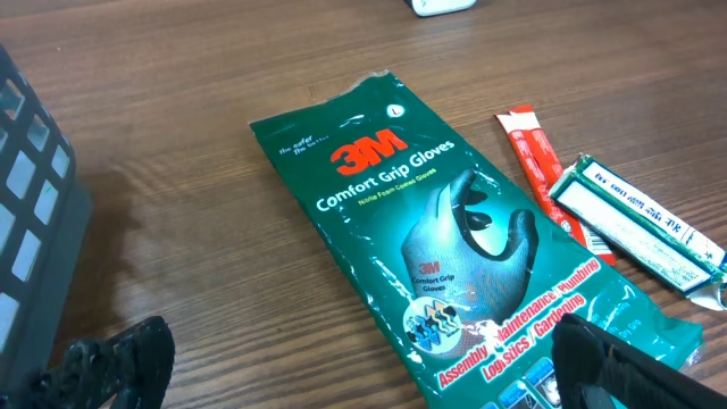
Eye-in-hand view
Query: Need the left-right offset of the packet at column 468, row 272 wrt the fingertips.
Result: 6.1 centimetres right
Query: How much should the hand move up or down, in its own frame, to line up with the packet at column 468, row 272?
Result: 5.8 centimetres down
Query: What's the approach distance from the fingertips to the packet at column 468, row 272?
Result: 10.7 centimetres
